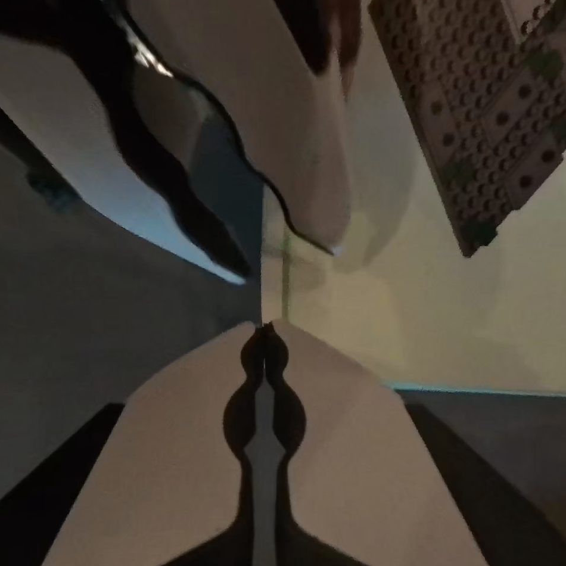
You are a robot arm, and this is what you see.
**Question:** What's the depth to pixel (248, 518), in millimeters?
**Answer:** 69 mm.

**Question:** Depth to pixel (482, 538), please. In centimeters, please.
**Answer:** 6.5 cm.

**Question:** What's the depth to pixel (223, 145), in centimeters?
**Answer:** 18.3 cm.

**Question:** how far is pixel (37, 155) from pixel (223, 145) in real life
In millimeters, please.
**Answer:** 68 mm.

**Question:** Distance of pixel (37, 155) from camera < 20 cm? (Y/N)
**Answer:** Y.

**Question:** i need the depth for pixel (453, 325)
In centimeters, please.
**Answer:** 15.7 cm.

